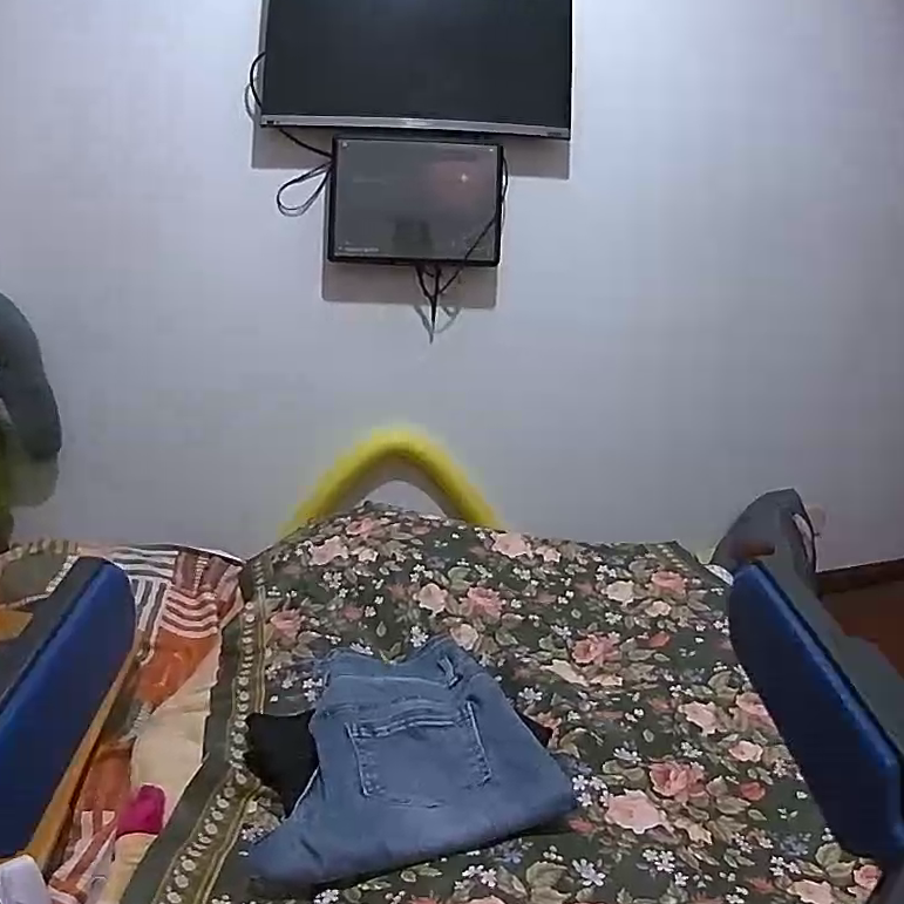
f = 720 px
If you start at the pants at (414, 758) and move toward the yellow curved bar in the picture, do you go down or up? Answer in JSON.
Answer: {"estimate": "up"}
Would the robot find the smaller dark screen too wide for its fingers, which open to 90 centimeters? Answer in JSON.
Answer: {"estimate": false}
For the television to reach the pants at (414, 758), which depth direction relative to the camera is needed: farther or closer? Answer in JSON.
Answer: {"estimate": "closer"}
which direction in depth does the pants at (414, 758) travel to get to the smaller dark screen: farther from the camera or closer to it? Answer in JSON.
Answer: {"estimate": "farther"}
